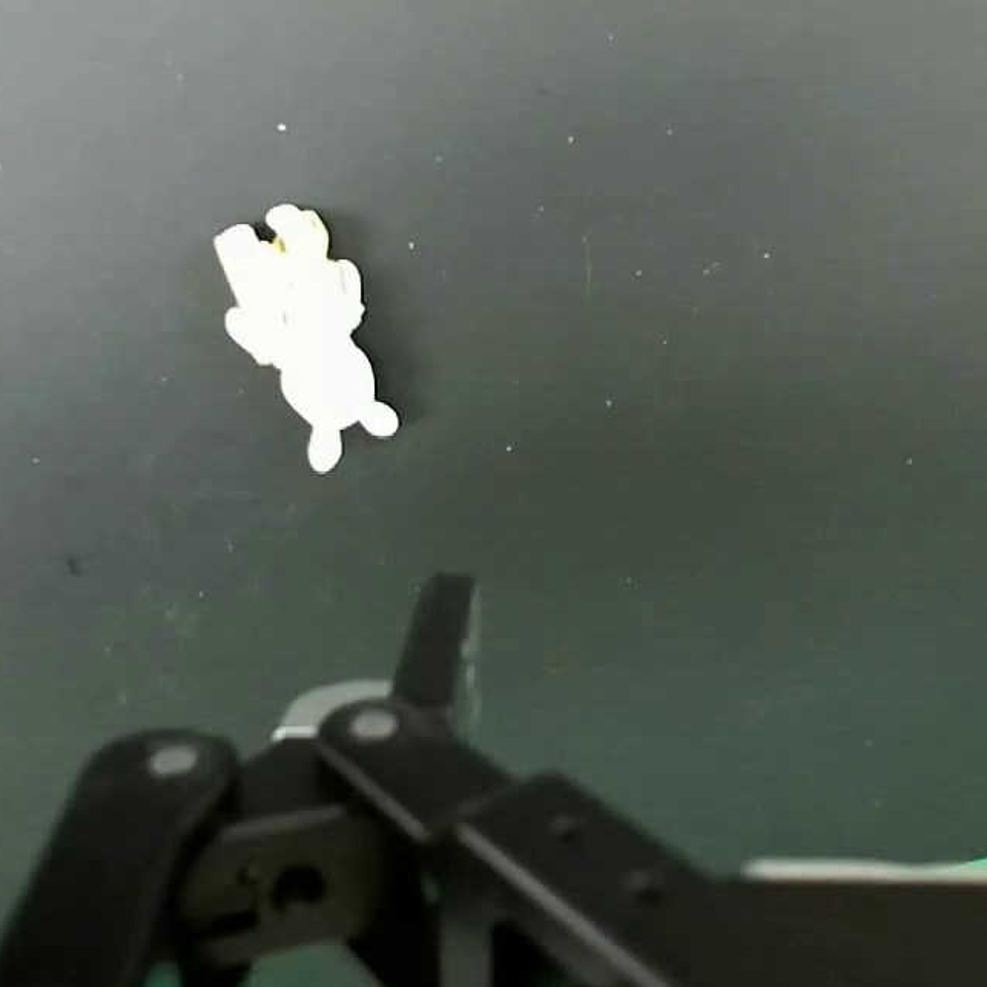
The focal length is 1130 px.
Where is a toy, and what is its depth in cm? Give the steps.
Pixel: (298, 289)
Edges: (250, 225), (365, 430)
Size in the image = sqrt((365 - 250)^2 + (430 - 225)^2) = 235 px
True size: about 8.7 cm
Depth = focal length * true size / size in the image = 1130 * 8.7 / 235 = 41.8 cm
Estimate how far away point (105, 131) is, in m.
0.390
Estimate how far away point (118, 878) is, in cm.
9.1
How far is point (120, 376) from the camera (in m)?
0.441
